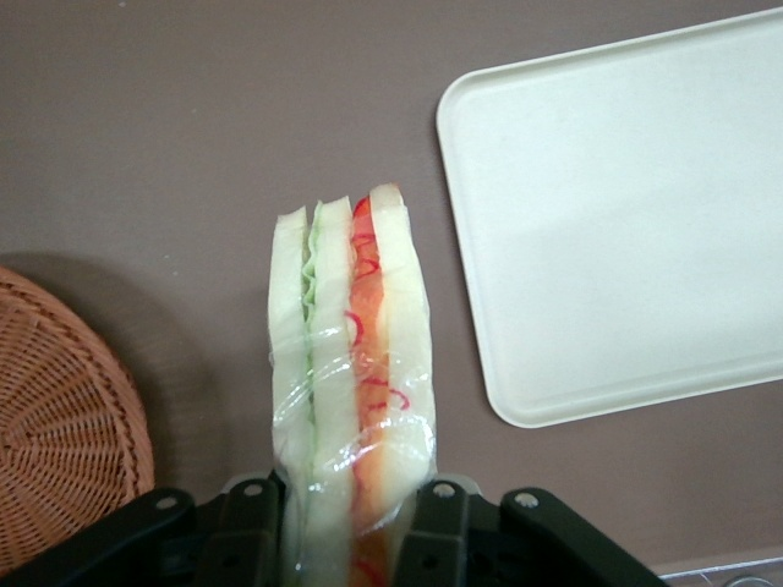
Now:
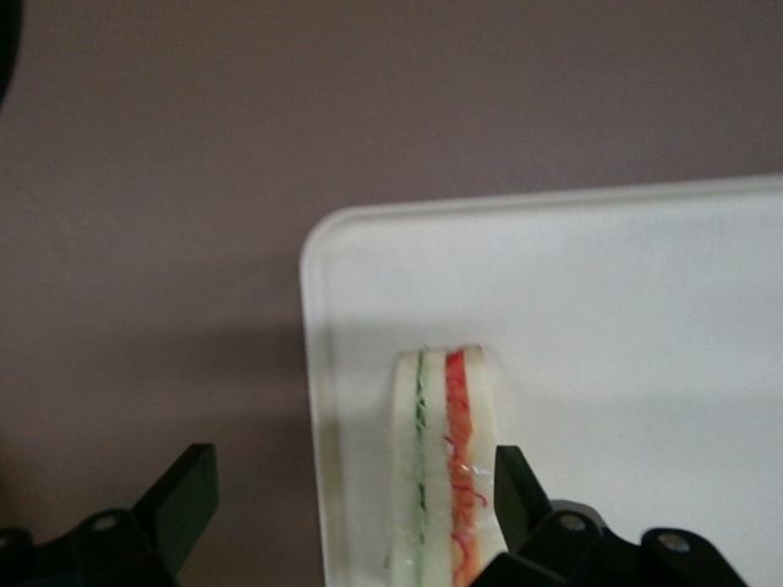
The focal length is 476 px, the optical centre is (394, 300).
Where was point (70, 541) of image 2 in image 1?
on the gripper
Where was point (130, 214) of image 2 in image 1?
[283, 105]
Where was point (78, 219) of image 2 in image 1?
[239, 115]
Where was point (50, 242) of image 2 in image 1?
[217, 138]
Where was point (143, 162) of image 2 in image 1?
[290, 59]
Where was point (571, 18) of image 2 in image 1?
out of view
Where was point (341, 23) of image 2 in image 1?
out of view
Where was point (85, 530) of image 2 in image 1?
on the gripper
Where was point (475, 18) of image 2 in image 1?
out of view
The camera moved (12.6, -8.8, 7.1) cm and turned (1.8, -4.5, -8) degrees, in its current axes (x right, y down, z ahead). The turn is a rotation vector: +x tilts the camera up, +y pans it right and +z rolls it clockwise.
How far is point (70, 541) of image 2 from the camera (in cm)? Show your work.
Same point in image 1: it moves with the camera, so can't triangulate
Depth by eye ≈ 10.0 cm
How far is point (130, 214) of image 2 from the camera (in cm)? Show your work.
Same point in image 1: (283, 105)
Lens distortion: small
Without the rotation = (283, 105) rotated by (-1.8, 4.5, 8) degrees = (349, 114)
Shift in x = 349 − 130 = 219 px
Pixels from centre = 349 − 394 = -45 px
Depth = (focal length × move right − pixels from centre × move ahead) ÷ shift = (476 × 12.6 − (-45) × 7.1) ÷ 219 = (5997.6 − (-319.5)) ÷ 219 = 6317.1 ÷ 219 = 28.8 cm
